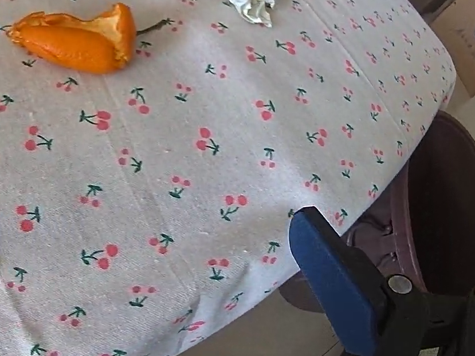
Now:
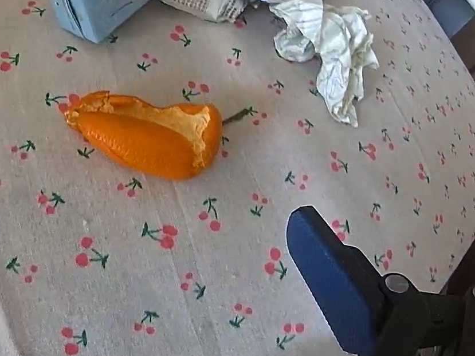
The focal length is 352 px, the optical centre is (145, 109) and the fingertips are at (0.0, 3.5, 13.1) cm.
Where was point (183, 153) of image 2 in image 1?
[106, 49]
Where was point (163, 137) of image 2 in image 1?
[88, 37]
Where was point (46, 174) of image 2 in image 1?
out of view
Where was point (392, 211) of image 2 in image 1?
[320, 96]
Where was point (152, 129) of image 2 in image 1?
[78, 33]
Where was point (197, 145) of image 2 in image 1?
[117, 40]
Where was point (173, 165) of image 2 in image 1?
[99, 61]
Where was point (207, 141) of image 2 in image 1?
[122, 31]
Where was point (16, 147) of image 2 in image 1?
out of view
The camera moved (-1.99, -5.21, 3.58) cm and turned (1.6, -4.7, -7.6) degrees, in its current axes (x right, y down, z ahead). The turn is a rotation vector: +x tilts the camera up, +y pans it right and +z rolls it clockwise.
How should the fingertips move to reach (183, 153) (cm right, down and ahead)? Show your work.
Match in image 1: (106, 49)
Lens distortion: small
With the camera's turn undone = (106, 49) rotated by (-1.6, 4.7, 7.6) degrees = (143, 57)
Parallax in y = 57 - 153 = -96 px
Pixels from centre = 57 - 109 = -52 px
Depth = (focal length × move down - pixels from centre × move ahead) / parallax = (352 × (-5.21) - (-52) × 3.58) / (-96) = (-1833.92 - (-186.16)) / (-96) = -1647.76 / (-96) = 17.2 cm
Right of the camera = (x - centre x) × depth / focal length = (183 - 145) × 17.2 / 352 = 1.9 cm
Down from the camera = (y - centre y) × depth / focal length = (153 - 109) × 17.2 / 352 = 2.1 cm
Offset = (right, down, depth) - fingertips = (1.9, 2.1, 17.2) - (0.0, 3.5, 13.1) = (1.9, -1.4, 4.1) cm
Between the fingers? no
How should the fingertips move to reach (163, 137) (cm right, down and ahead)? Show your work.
Match in image 1: (88, 37)
Lens distortion: small
With the camera's turn undone = (88, 37) rotated by (-1.6, 4.7, 7.6) degrees = (127, 43)
Parallax in y = 43 - 137 = -94 px
Pixels from centre = 43 - 109 = -66 px
Depth = (focal length × move down - pixels from centre × move ahead) / parallax = (352 × (-5.21) - (-66) × 3.58) / (-94) = (-1833.92 - (-236.28)) / (-94) = -1597.64 / (-94) = 17.0 cm
Right of the camera = (x - centre x) × depth / focal length = (163 - 145) × 17.0 / 352 = 0.9 cm
Down from the camera = (y - centre y) × depth / focal length = (137 - 109) × 17.0 / 352 = 1.4 cm
Offset = (right, down, depth) - fingertips = (0.9, 1.4, 17.0) - (0.0, 3.5, 13.1) = (0.9, -2.1, 3.9) cm
Between the fingers? no
